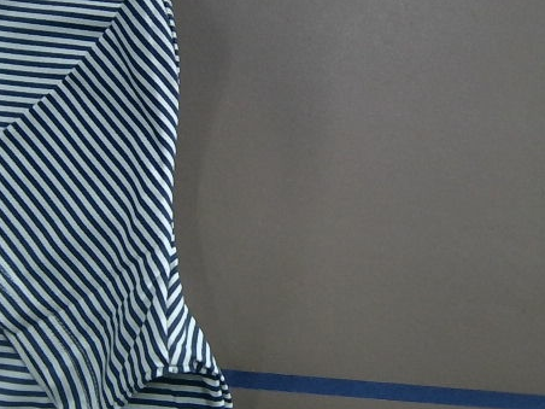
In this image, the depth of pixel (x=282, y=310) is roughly 12.6 inches.
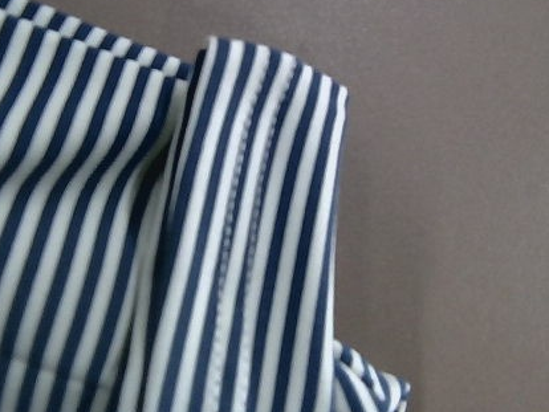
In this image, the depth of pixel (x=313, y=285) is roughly 6.0 inches.
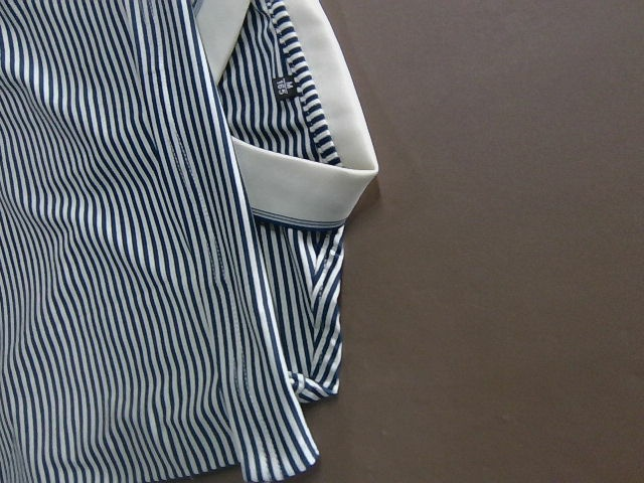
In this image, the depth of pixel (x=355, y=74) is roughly 10.9 inches.
